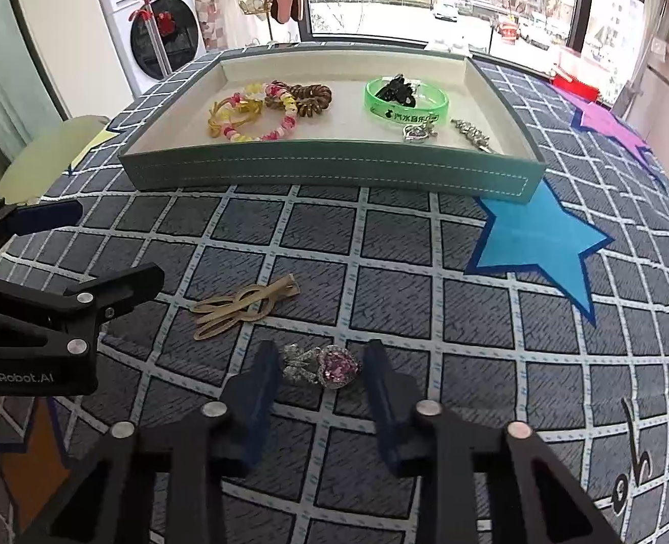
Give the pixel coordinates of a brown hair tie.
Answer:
[309, 98]

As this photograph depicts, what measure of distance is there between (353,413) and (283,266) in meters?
0.079

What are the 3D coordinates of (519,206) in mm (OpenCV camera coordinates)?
(123, -43, 177)

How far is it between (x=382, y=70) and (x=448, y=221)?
219 millimetres

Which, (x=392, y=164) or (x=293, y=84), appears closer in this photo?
(x=392, y=164)

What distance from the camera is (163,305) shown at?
0.479 feet

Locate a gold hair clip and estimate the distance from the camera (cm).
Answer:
(243, 311), 14.4 cm

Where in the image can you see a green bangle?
(406, 103)

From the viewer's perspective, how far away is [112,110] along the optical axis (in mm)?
760

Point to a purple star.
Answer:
[607,121]

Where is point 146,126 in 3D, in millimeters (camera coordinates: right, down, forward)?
(-151, -119, 200)

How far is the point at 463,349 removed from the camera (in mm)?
129

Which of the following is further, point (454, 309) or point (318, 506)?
point (454, 309)

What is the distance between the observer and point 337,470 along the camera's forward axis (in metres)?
0.103

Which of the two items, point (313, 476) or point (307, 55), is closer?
point (313, 476)

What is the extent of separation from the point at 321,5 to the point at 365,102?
1980 mm

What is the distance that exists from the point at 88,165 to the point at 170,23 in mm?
1531

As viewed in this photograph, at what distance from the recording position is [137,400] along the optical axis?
0.117m

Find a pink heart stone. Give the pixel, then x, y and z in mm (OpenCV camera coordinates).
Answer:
(326, 368), at (-3, 38, 121)

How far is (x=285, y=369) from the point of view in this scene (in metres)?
0.126

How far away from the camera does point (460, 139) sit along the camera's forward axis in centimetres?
21.4

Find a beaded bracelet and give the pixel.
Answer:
(277,118)

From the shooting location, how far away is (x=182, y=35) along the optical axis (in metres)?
1.178
